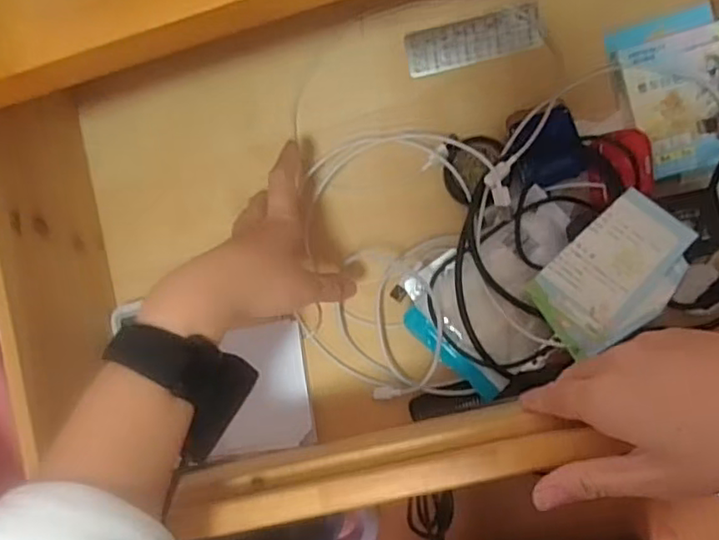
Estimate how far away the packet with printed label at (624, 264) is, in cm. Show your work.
Opposite edges: (555, 336), (679, 220)
Real size: about 12.0 cm
Size in the image = sqrt((679 - 555)^2 + (336 - 220)^2) = 170 px
Focal length: about 630 px
Depth = focal length * real size / size in the image = 630 * 12.0 / 170 = 44.5 cm
